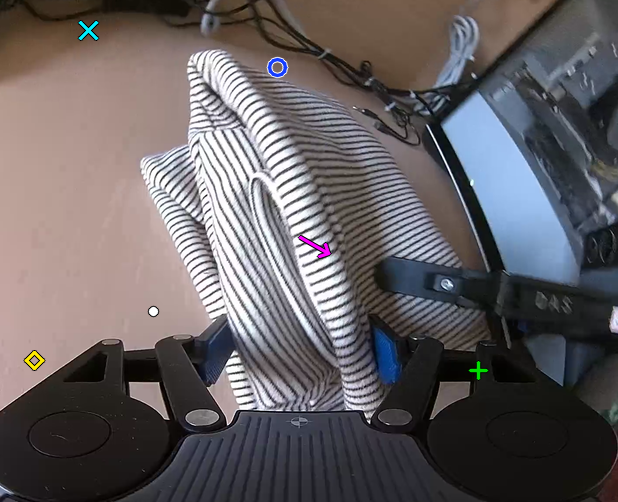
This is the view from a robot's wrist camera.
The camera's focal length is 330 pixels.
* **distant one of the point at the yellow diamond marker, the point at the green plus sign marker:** the point at the yellow diamond marker
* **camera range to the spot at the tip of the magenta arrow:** 5.0 in
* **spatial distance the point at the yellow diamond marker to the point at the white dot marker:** 2.6 in
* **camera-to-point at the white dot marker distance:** 5.6 in
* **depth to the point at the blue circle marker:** 13.0 in
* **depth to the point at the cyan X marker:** 8.0 in
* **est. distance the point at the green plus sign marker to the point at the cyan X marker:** 14.6 in
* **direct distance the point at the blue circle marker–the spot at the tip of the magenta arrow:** 11.6 in
